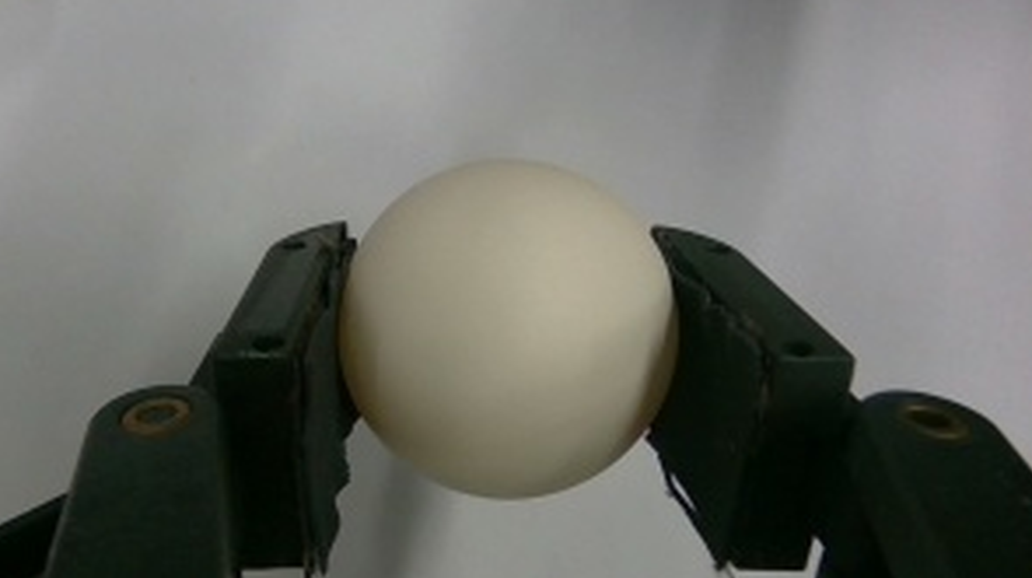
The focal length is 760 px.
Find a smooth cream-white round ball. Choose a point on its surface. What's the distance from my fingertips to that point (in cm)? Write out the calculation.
Where the fingertips would meet: at (491, 313), depth ≈ 11.4 cm
Smooth cream-white round ball: at (505, 317), depth ≈ 7.0 cm
Ahead = object depth - fingertip depth = 7.0 - 11.4 = -4.4 cm
Right of the fingertips ≈ -0.2 cm
Down from the fingertips ≈ -0.3 cm
Straight-line distance = √(ahead² + right² + down²) = √((-4.4)² + (-0.2)² + (-0.3)²) = 4.4 cm
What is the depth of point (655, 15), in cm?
17.3
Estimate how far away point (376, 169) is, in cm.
15.9
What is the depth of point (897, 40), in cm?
18.1
